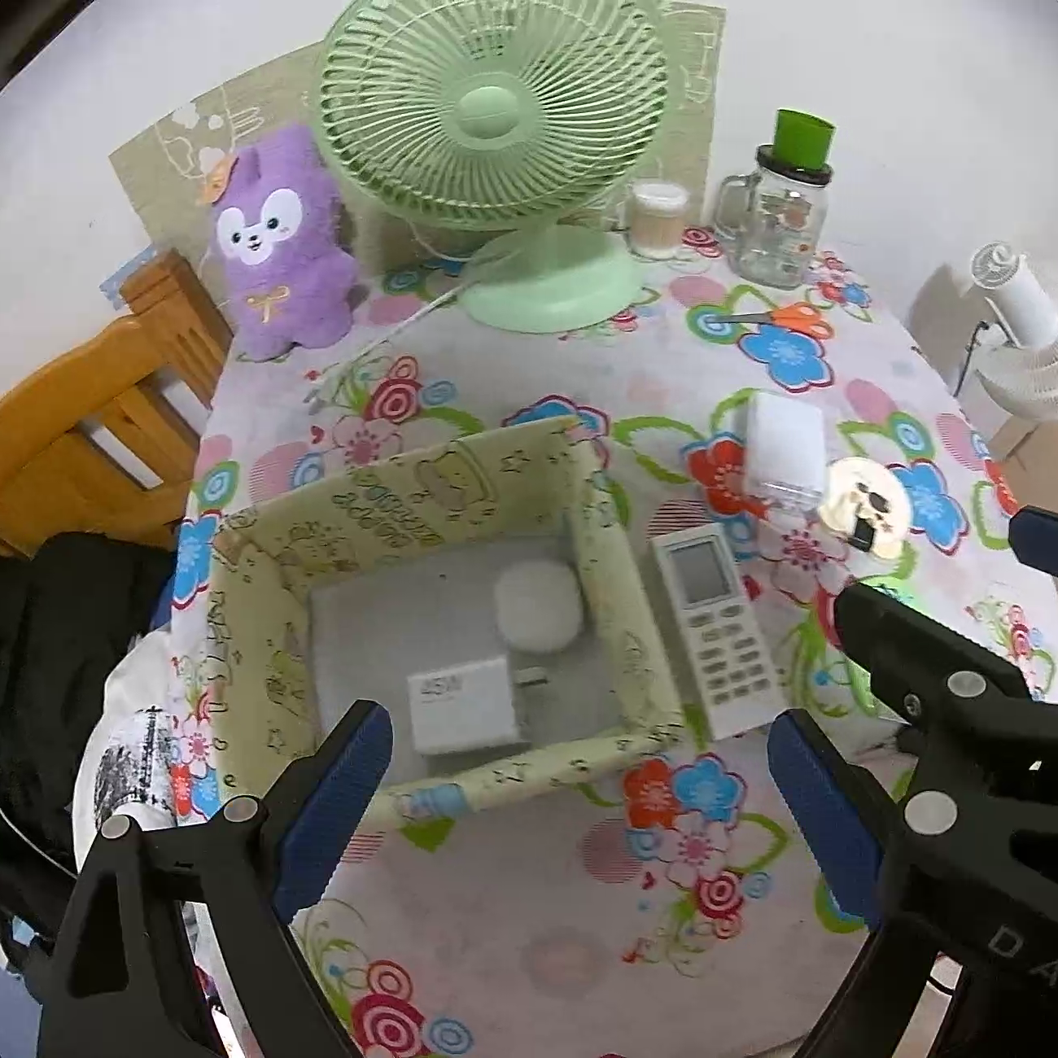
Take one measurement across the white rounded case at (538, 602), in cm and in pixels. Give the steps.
Physical span: about 5.3 cm
Edges: (534, 560), (544, 655)
Span in the image = sqrt((544 - 534)^2 + (655 - 560)^2) = 96 px
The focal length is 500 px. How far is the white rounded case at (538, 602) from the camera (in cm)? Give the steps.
Distance from the camera = focal length * physical span / span in the image = 500 * 5.3 / 96 = 27.6 cm
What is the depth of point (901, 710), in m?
0.08
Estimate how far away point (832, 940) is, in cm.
20.4
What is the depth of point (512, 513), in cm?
27.1
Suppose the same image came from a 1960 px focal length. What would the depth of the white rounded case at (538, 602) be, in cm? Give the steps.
Distance from the camera = focal length * physical span / span in the image = 1960 * 5.3 / 96 = 108.2 cm
